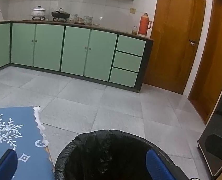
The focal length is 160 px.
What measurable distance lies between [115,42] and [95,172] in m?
1.793

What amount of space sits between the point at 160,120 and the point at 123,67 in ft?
2.847

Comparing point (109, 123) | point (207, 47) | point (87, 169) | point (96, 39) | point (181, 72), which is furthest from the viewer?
point (181, 72)

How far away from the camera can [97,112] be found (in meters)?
1.558

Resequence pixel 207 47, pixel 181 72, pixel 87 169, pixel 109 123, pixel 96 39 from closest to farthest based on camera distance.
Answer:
pixel 87 169 < pixel 109 123 < pixel 96 39 < pixel 207 47 < pixel 181 72

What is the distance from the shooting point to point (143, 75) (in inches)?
84.82

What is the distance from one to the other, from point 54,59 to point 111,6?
4.104 feet

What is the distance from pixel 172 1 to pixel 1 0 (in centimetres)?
294.7

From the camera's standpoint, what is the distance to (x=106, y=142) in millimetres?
469

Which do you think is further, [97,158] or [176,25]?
[176,25]

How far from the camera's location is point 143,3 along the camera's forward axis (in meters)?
2.266

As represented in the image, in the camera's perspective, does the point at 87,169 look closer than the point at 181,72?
Yes

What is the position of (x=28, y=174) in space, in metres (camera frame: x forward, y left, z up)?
(0.295, 0.184, -0.195)

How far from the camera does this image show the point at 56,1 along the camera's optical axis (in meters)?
2.307

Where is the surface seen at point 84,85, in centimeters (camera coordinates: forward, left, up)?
(208.6, 34.6, 5.4)

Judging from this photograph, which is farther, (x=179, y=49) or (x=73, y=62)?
(x=179, y=49)

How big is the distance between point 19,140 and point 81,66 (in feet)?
6.165

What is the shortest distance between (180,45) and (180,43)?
0.107 ft

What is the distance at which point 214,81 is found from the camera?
2.099 m

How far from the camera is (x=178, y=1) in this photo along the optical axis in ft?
7.158

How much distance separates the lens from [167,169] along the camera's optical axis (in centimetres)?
8.9

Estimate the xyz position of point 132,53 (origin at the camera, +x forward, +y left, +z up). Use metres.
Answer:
(2.061, -0.290, 0.481)

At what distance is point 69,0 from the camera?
2.302 meters
